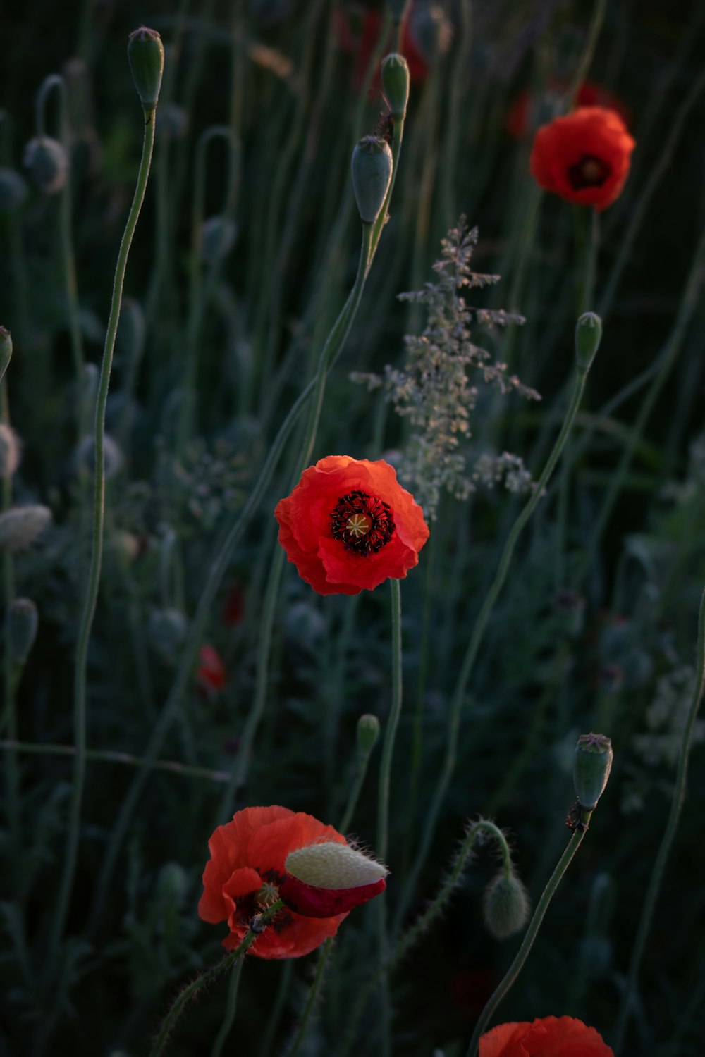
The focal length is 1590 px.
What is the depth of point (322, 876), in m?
0.442
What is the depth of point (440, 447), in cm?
55.6
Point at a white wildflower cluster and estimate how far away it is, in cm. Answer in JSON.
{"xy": [448, 382], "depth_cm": 54.3}
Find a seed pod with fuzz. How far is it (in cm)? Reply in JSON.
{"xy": [371, 175], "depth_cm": 48.9}
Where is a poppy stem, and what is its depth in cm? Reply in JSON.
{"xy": [97, 553], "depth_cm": 52.0}
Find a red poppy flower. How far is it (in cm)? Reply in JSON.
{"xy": [285, 876], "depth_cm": 47.7}
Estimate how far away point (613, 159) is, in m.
0.665
